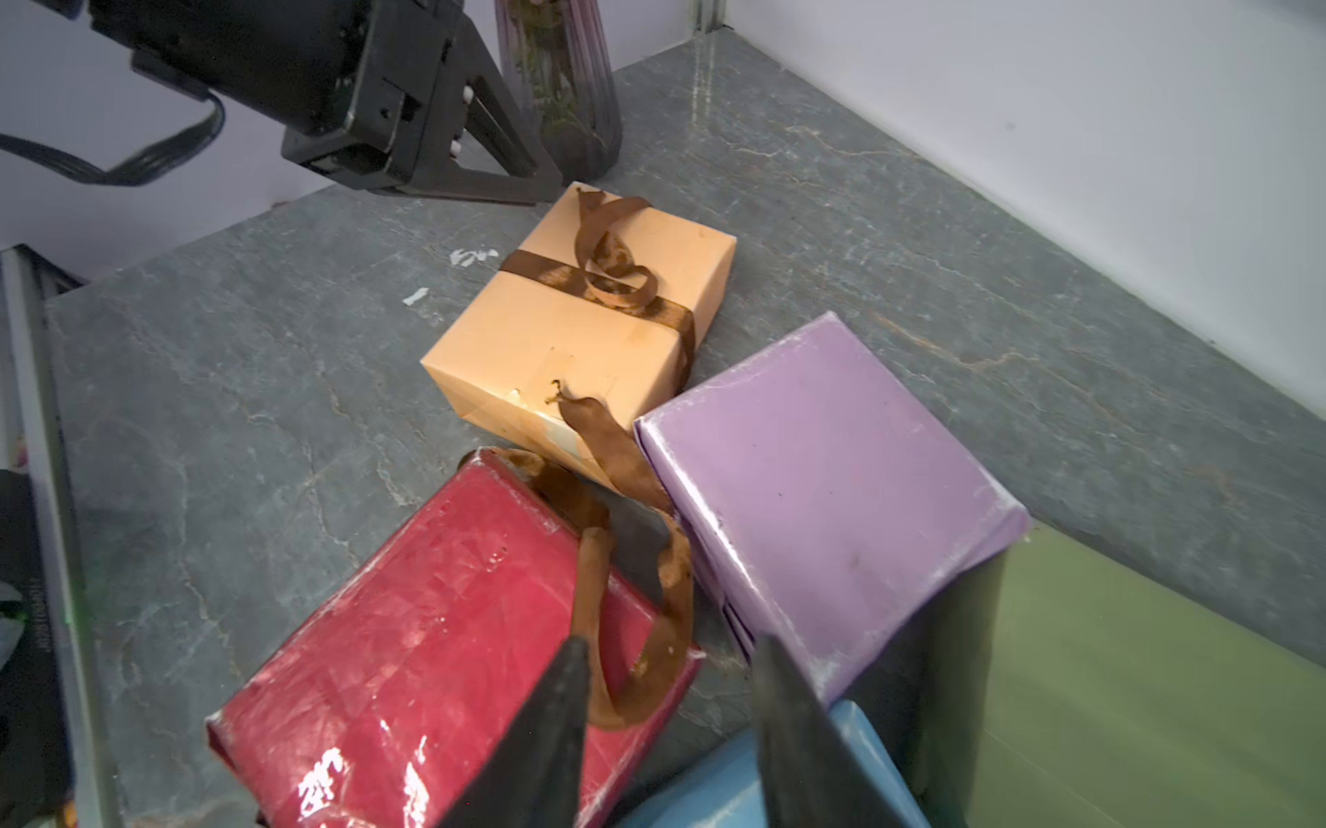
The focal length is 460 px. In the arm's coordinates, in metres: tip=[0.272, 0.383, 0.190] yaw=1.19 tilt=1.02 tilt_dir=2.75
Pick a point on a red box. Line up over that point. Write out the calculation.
Red box: pixel (370, 717)
Going straight down, the gripper lands at: (661, 688)
Error right in the picture ≈ -0.109 m
Error up in the picture ≈ -0.009 m
Picture right, in the arm's axes = (cos(yaw), sin(yaw)) = (cos(1.19), sin(1.19)) = (0.372, 0.928)
Picture up, in the arm's axes = (-sin(yaw), cos(yaw)) = (-0.928, 0.372)
Move = error right * picture right + error up * picture up = -0.109 * (0.372, 0.928) + (-0.009) * (-0.928, 0.372) = (-0.032, -0.105) m
New position = tip + move = (0.272, 0.383) + (-0.032, -0.105) = (0.240, 0.278) m
Length of the move = sqrt((-0.032)^2 + (-0.105)^2) = 0.110 m
Lined up already (within 0.02 m)? 0.110 >= 0.02, so no
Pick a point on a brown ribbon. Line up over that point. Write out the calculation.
Brown ribbon: pixel (605, 288)
Going straight down, the gripper lands at: (661, 688)
Error right in the picture ≈ -0.038 m
Error up in the picture ≈ 0.199 m
Picture right, in the arm's axes = (cos(yaw), sin(yaw)) = (cos(1.19), sin(1.19)) = (0.372, 0.928)
Picture up, in the arm's axes = (-sin(yaw), cos(yaw)) = (-0.928, 0.372)
Move = error right * picture right + error up * picture up = -0.038 * (0.372, 0.928) + 0.199 * (-0.928, 0.372) = (-0.199, 0.039) m
New position = tip + move = (0.272, 0.383) + (-0.199, 0.039) = (0.073, 0.422) m
Length of the move = sqrt((-0.199)^2 + 0.039^2) = 0.203 m
Lined up already (within 0.02 m)? 0.203 >= 0.02, so no
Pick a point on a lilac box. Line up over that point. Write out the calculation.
Lilac box: pixel (840, 507)
Going straight down, the gripper lands at: (661, 688)
Error right in the picture ≈ 0.080 m
Error up in the picture ≈ 0.069 m
Picture right, in the arm's axes = (cos(yaw), sin(yaw)) = (cos(1.19), sin(1.19)) = (0.372, 0.928)
Picture up, in the arm's axes = (-sin(yaw), cos(yaw)) = (-0.928, 0.372)
Move = error right * picture right + error up * picture up = 0.080 * (0.372, 0.928) + 0.069 * (-0.928, 0.372) = (-0.034, 0.100) m
New position = tip + move = (0.272, 0.383) + (-0.034, 0.100) = (0.238, 0.483) m
Length of the move = sqrt((-0.034)^2 + 0.100^2) = 0.106 m
Lined up already (within 0.02 m)? 0.106 >= 0.02, so no
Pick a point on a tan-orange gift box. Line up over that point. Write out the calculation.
Tan-orange gift box: pixel (532, 337)
Going straight down, the gripper lands at: (661, 688)
Error right in the picture ≈ -0.079 m
Error up in the picture ≈ 0.167 m
Picture right, in the arm's axes = (cos(yaw), sin(yaw)) = (cos(1.19), sin(1.19)) = (0.372, 0.928)
Picture up, in the arm's axes = (-sin(yaw), cos(yaw)) = (-0.928, 0.372)
Move = error right * picture right + error up * picture up = -0.079 * (0.372, 0.928) + 0.167 * (-0.928, 0.372) = (-0.184, -0.011) m
New position = tip + move = (0.272, 0.383) + (-0.184, -0.011) = (0.088, 0.372) m
Length of the move = sqrt((-0.184)^2 + (-0.011)^2) = 0.184 m
Lined up already (within 0.02 m)? 0.184 >= 0.02, so no
